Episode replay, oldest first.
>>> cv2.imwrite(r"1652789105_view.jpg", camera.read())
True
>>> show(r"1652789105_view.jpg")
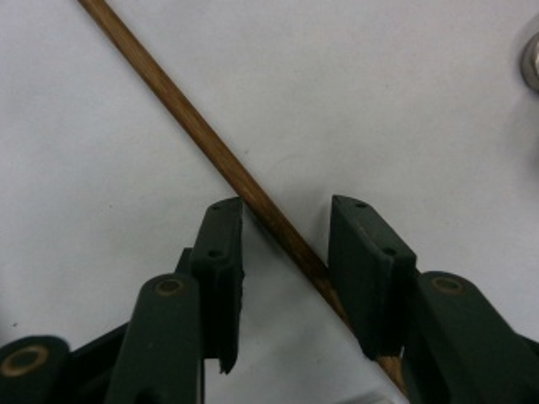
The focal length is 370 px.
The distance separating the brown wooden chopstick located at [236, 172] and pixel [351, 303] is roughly 50 mm.
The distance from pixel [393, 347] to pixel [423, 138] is 71 mm.
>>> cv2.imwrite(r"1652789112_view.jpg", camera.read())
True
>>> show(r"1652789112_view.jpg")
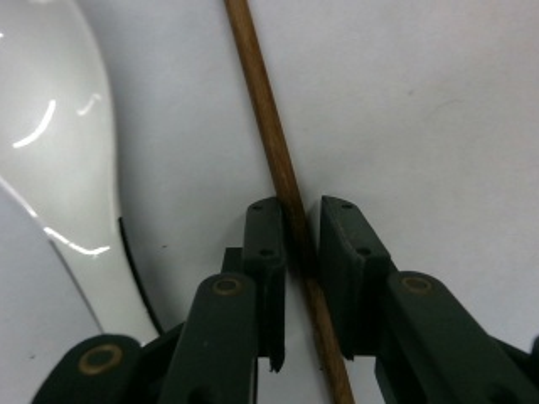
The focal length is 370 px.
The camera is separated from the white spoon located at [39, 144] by 98 mm.
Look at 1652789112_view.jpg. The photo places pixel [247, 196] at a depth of 108 mm.
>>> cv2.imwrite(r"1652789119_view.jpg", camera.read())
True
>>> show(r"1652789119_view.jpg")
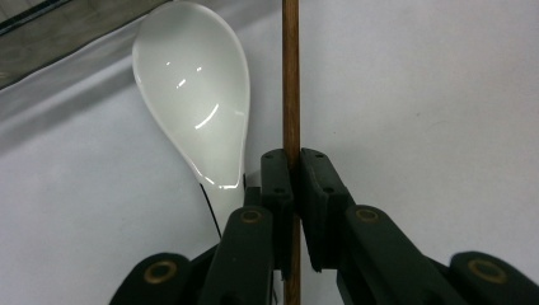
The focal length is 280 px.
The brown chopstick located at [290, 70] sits 92 mm from the camera.
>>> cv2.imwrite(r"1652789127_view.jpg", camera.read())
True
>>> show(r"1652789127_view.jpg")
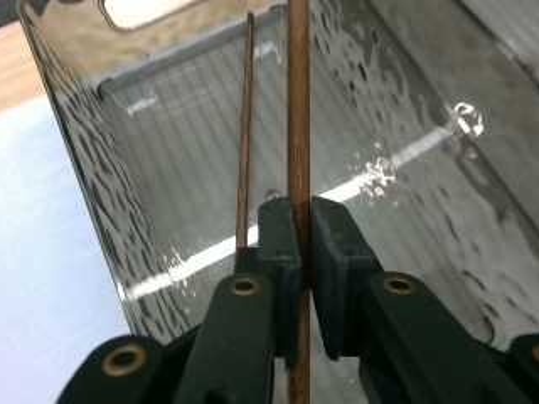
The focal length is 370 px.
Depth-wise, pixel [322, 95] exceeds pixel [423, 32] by 49 mm.
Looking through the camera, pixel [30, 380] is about 201 mm away.
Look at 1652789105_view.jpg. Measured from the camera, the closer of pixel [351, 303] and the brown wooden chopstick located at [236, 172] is pixel [351, 303].
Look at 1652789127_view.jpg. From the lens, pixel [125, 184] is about 213 mm away.
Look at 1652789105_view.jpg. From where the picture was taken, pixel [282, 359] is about 116 mm away.
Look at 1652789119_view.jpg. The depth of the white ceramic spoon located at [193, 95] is 111 mm.
